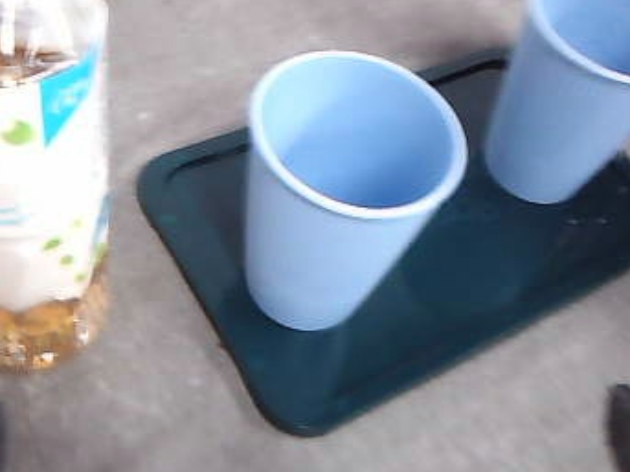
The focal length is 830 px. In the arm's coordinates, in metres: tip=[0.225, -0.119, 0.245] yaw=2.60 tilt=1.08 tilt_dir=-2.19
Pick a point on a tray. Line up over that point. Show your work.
Tray: at (551, 270)
Going straight down, the gripper lands: below the image
Offset right in the image ≈ 0.158 m
Offset up in the image ≈ 0.203 m
Image right, in the arm's axes = (cos(yaw), sin(yaw)) = (cos(2.60), sin(2.60)) = (-0.857, 0.516)
Image up, in the arm's axes = (-sin(yaw), cos(yaw)) = (-0.516, -0.857)
Move = offset right * image right + offset up * image up = 0.158 * (-0.857, 0.516) + 0.203 * (-0.516, -0.857) = (-0.240, -0.092) m
Goal = tip + move = (0.225, -0.119) + (-0.240, -0.092) = (-0.015, -0.211) m
Distance to move = sqrt((-0.240)^2 + (-0.092)^2) = 0.257 m
Lined up already (within 0.02 m)? 0.257 >= 0.02, so no
